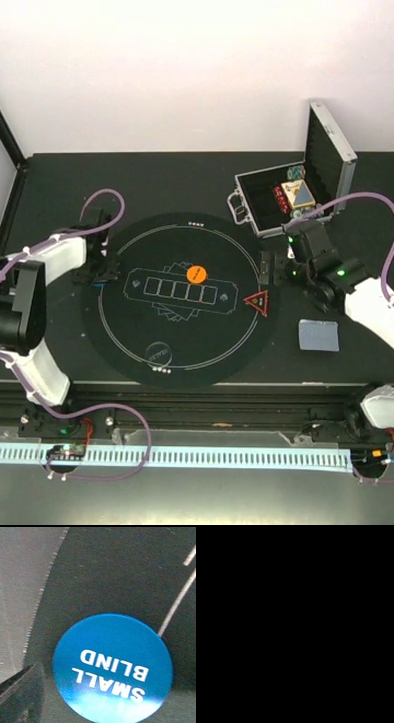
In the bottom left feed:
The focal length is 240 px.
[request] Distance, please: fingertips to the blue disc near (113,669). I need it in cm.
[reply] 0.6
